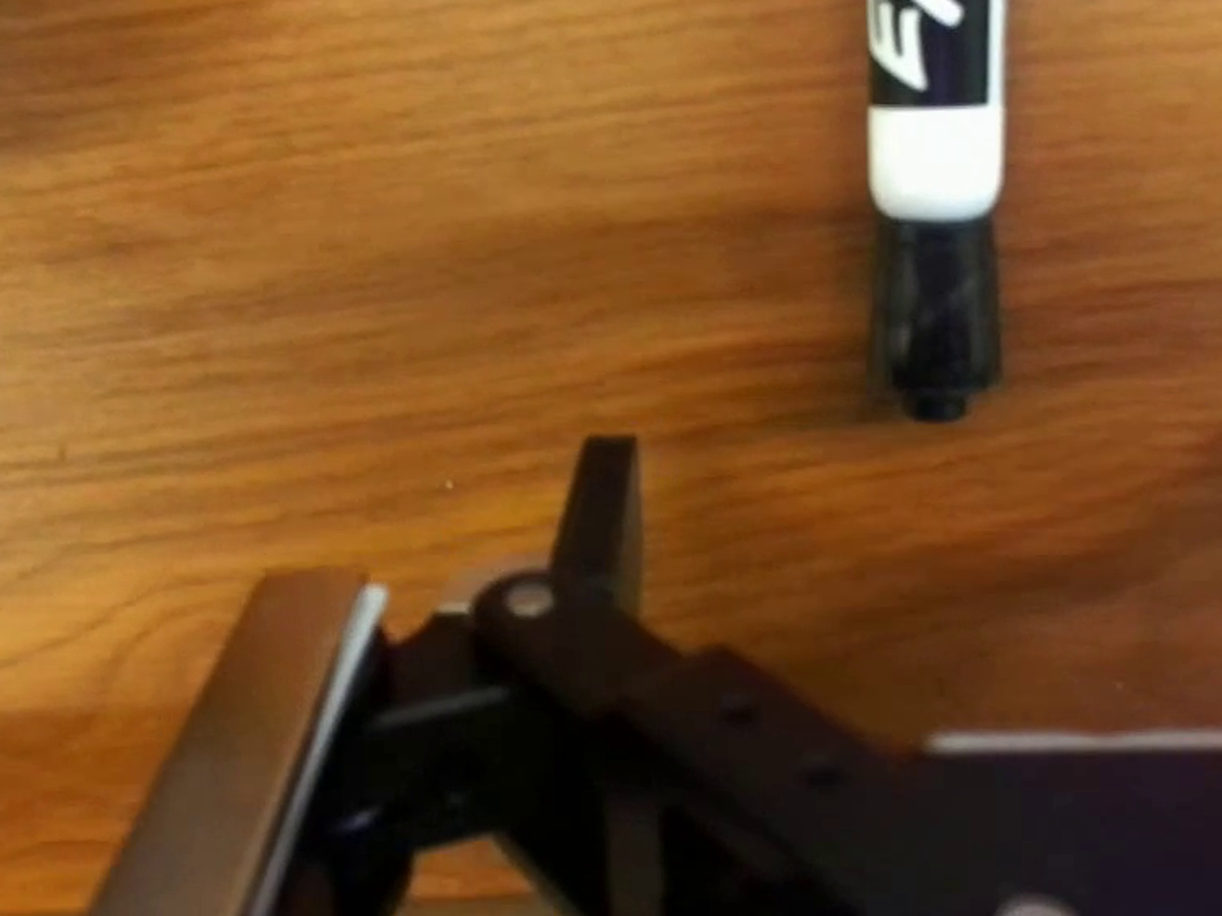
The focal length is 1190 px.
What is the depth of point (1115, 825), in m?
0.09
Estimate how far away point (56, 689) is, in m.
0.21
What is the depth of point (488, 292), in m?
0.18
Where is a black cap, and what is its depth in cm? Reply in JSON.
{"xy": [938, 274], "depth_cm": 16.5}
